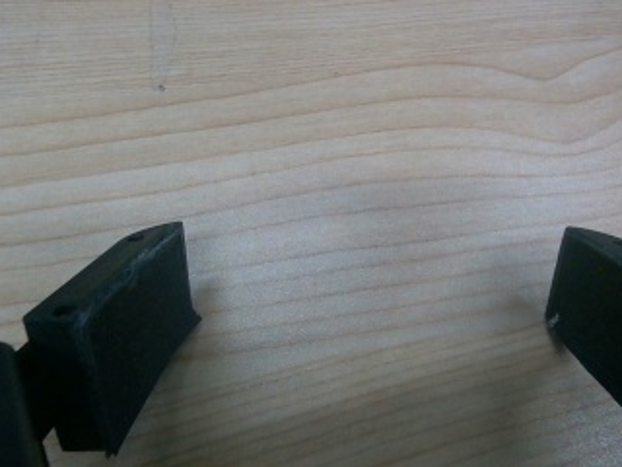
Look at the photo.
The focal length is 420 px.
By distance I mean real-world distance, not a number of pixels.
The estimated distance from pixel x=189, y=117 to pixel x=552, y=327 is 12.1 centimetres.
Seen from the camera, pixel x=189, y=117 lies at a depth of 13.5 centimetres.
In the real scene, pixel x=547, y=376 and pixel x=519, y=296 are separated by 2.1 centimetres, point to point.
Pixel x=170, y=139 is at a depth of 13.3 centimetres.
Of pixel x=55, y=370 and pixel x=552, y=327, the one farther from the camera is pixel x=552, y=327.
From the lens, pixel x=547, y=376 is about 10.3 centimetres away.
